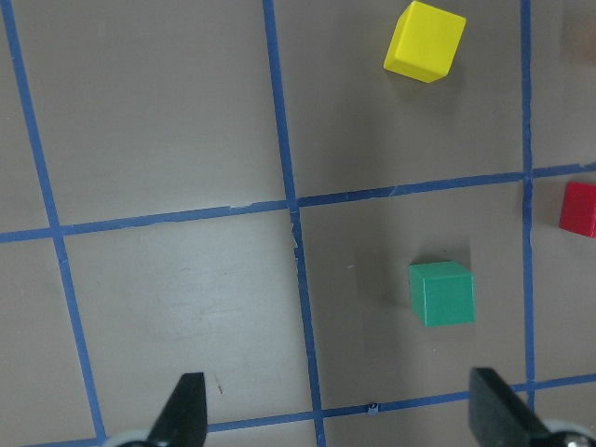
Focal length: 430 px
The sideways correction needed to align the end effector with the red block is 0.267 meters right.
The red block appears at a camera distance of 0.431 meters.
